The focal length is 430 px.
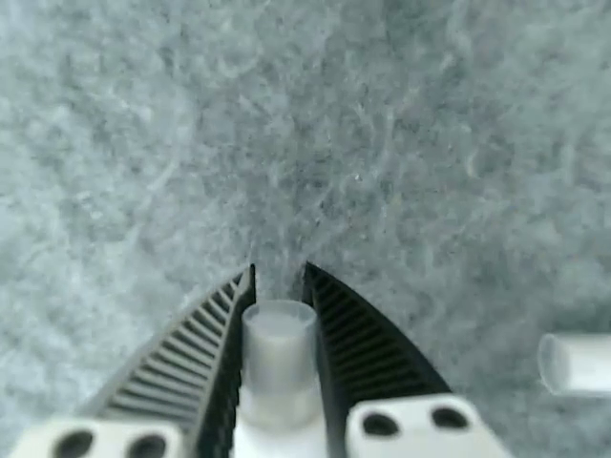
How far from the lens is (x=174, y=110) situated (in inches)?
4.73

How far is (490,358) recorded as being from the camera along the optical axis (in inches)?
5.20

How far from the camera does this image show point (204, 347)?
0.321 ft

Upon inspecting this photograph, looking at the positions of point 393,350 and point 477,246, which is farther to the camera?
point 477,246

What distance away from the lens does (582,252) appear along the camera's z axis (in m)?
0.125

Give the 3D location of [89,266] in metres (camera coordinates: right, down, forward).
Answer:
(-0.064, 0.010, 0.130)

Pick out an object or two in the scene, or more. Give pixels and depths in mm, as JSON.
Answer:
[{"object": "white cylinder", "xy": [573, 364], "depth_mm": 120}]

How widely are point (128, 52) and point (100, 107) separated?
1.7cm

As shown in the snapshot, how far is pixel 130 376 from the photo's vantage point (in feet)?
0.290

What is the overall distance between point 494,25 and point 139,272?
0.121 metres

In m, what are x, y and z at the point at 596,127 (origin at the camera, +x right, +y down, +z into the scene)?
(0.080, -0.029, 0.118)

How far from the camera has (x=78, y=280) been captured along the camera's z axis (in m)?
0.130

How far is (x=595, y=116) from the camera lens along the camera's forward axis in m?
0.117

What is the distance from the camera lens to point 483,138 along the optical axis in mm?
119

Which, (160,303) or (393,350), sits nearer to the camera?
(393,350)

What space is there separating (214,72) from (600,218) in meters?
0.116

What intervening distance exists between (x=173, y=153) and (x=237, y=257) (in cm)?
3.5

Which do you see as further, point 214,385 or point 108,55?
point 108,55
